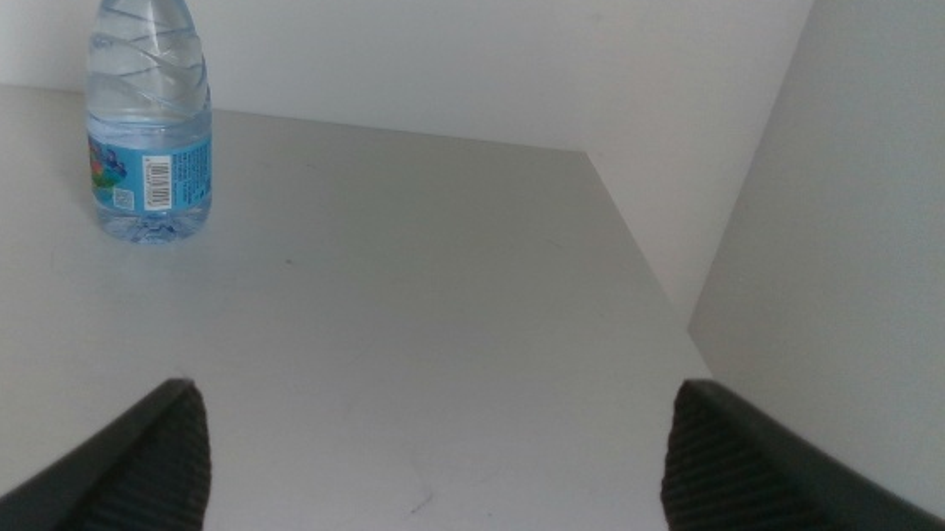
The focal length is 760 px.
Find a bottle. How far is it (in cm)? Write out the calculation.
Pixel: (148, 89)
Opposite edges: (87, 86), (207, 86)
Apparent size = 207 - 87 = 120 px
Real size ~ 6.2 cm
Distance = focal length * real size / apparent size = 760 * 6.2 / 120 = 39.3 cm
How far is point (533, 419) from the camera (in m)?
0.35
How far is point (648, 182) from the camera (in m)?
0.70
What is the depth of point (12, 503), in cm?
8.1
